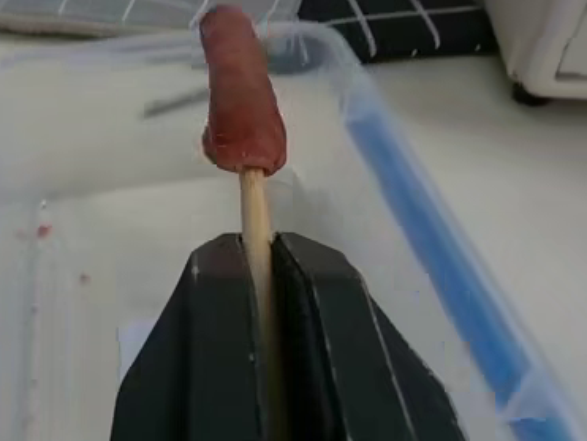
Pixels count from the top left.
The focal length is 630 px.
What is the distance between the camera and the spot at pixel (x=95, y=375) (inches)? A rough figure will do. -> Seen from the camera, the spot at pixel (x=95, y=375) lies at a depth of 8 inches.
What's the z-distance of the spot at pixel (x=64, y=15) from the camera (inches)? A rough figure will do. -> The estimated depth of the spot at pixel (x=64, y=15) from the camera is 14 inches.
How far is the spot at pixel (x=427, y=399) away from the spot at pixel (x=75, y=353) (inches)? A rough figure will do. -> The segment joining the spot at pixel (x=427, y=399) and the spot at pixel (x=75, y=353) has a length of 6 inches.
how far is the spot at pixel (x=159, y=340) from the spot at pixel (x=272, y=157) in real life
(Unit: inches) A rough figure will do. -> The distance from the spot at pixel (x=272, y=157) to the spot at pixel (x=159, y=340) is 2 inches.
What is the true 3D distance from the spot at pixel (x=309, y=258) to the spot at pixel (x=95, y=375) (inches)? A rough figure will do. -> As the crow flies, the spot at pixel (x=309, y=258) to the spot at pixel (x=95, y=375) is 5 inches.
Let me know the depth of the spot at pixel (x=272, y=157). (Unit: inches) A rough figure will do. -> The distance from the camera to the spot at pixel (x=272, y=157) comes out to 5 inches.
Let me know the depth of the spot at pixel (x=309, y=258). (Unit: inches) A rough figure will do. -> From the lens, the spot at pixel (x=309, y=258) is about 3 inches away.
